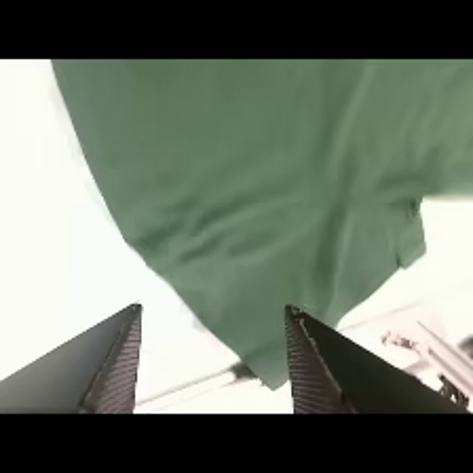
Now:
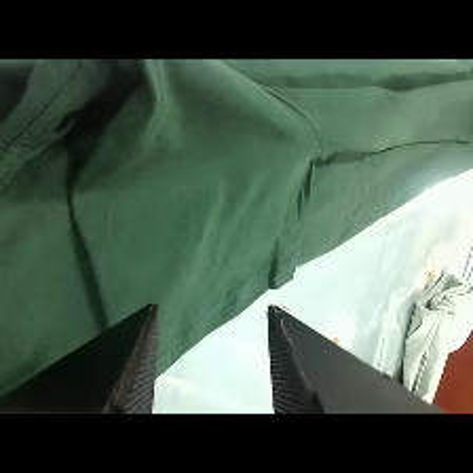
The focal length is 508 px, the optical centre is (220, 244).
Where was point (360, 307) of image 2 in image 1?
out of view
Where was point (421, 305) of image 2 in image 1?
out of view
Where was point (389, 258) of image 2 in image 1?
out of view
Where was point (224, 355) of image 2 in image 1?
out of view
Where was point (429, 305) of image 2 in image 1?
out of view
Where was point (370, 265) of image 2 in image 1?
out of view
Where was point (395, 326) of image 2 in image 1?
out of view
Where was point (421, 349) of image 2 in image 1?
out of view
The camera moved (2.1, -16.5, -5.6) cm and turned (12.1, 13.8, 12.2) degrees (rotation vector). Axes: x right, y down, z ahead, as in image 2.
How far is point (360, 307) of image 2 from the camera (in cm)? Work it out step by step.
Same point in image 1: out of view, so can't triangulate
Depth ≈ 54.2 cm
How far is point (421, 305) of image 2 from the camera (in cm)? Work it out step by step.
Same point in image 1: out of view, so can't triangulate
Depth ≈ 72.3 cm
